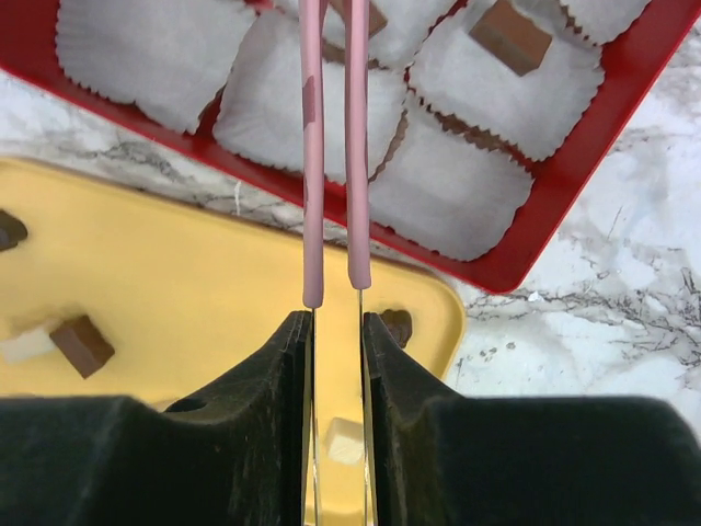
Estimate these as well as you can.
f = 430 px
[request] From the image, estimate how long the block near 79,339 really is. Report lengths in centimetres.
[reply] About 3.5 cm, I think.
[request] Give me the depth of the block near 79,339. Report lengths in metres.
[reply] I'd estimate 0.262 m.
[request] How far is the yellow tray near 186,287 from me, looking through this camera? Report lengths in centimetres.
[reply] It's roughly 26.9 cm from the lens.
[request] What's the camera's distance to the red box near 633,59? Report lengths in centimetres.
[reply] That's 19.0 cm.
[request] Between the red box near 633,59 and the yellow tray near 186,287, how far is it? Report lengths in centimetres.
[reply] approx 26.5 cm
